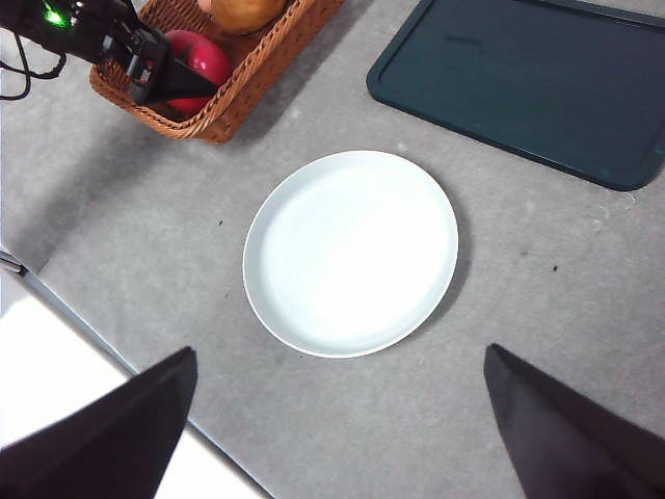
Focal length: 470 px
Tell me: the surface at (x=564, y=366) or the surface at (x=398, y=49), which is nearer the camera?
surface at (x=564, y=366)
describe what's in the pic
A gray tabletop seen from above with a round white plate in the middle, a dark tray at upper right, and another robot gripper reaching into a wicker basket holding a red round item at upper left.
Distance between the surface at (x=564, y=366) and the spot at (x=204, y=57) please
I need it in centimeters. Number only.
41.4
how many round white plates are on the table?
just one
what is distance of the spot at (x=204, y=57) to the camera
I need it in centimeters. Number only.
45.7
